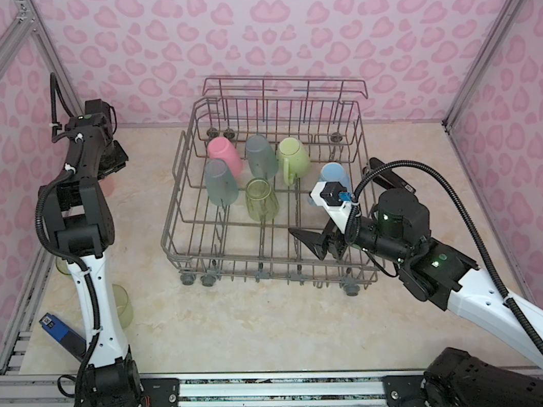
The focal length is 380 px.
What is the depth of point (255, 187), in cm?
93.1
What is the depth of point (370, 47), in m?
1.065
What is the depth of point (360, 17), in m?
0.994
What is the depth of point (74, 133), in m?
0.747
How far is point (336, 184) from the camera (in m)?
0.604
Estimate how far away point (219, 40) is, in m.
1.042
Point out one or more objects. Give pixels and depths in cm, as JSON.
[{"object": "teal textured plastic cup", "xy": [263, 161], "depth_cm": 101.1}, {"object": "pink plastic cup", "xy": [221, 148], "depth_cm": 98.2}, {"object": "cream green-handled mug", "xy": [294, 157], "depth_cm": 97.0}, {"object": "green transparent glass cup", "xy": [261, 200], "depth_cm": 90.9}, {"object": "grey wire dish rack", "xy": [250, 159], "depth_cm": 101.7}]
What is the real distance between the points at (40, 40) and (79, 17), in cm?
12.2
